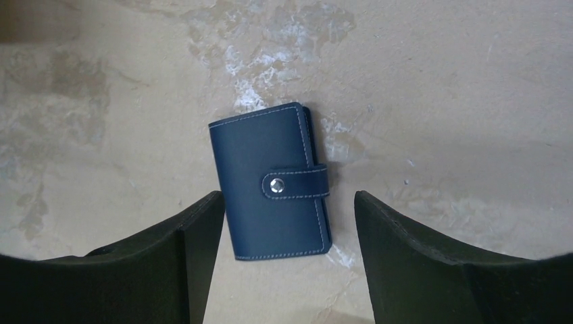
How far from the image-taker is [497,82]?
0.556 ft

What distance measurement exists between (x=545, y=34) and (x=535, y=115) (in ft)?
0.15

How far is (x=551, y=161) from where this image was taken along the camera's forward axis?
0.548 feet

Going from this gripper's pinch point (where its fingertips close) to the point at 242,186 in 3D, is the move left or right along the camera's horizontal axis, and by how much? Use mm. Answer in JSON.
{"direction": "left", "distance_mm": 33}

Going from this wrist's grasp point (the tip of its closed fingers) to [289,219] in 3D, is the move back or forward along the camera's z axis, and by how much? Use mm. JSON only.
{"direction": "forward", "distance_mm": 50}

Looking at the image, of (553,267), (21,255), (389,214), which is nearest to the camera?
(553,267)

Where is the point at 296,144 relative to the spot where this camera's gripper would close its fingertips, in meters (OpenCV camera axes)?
(0.005, -0.030, 0.041)

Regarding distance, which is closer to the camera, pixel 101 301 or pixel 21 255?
pixel 101 301

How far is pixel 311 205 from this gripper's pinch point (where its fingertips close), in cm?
4.7

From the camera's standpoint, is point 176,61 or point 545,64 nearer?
point 545,64

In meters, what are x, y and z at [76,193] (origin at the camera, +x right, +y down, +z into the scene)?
(-0.212, 0.026, 0.286)

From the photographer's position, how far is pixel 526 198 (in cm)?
17.3

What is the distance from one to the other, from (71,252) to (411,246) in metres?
0.35

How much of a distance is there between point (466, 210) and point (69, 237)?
36.0 centimetres

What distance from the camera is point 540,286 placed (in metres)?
0.04

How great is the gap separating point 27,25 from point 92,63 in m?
0.09

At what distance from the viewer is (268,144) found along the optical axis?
0.645 feet

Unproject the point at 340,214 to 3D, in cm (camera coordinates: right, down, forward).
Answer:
(3.4, 3.4, 20.9)

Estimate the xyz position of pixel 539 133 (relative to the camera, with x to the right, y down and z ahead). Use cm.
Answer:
(14.3, -1.9, 16.7)

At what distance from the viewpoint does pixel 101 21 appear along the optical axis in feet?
0.82

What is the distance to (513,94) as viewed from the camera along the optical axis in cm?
16.8

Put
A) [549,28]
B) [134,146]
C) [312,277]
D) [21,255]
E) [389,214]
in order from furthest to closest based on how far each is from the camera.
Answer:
[21,255] > [134,146] > [312,277] > [549,28] > [389,214]

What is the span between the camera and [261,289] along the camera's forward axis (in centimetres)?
23.8

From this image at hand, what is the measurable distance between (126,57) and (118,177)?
0.11 m

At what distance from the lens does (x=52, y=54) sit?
0.888ft

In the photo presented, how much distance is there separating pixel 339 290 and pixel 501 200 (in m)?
0.12

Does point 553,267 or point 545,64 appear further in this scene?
point 545,64
